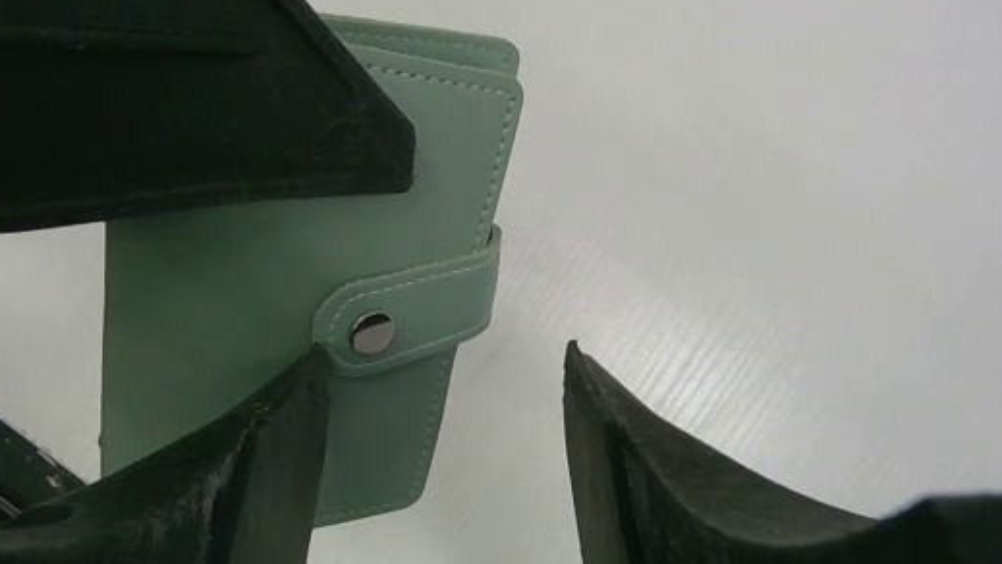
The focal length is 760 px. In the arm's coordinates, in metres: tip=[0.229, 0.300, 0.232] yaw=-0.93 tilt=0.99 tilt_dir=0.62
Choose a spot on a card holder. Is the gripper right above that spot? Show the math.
Card holder: at (219, 294)
Spot straight below the gripper: (443, 373)
Error right in the image: about -0.042 m
Error up in the image: about 0.015 m
Image right, in the arm's axes = (cos(yaw), sin(yaw)) = (cos(-0.93), sin(-0.93)) = (0.598, -0.802)
Image up, in the arm's axes = (-sin(yaw), cos(yaw)) = (0.802, 0.598)
Move = error right * image right + error up * image up = -0.042 * (0.598, -0.802) + 0.015 * (0.802, 0.598) = (-0.013, 0.043) m
Goal = tip + move = (0.229, 0.300) + (-0.013, 0.043) = (0.216, 0.343) m
Length of the move = sqrt((-0.013)^2 + 0.043^2) = 0.045 m
Lined up (within 0.02 m)? 0.045 >= 0.02, so no
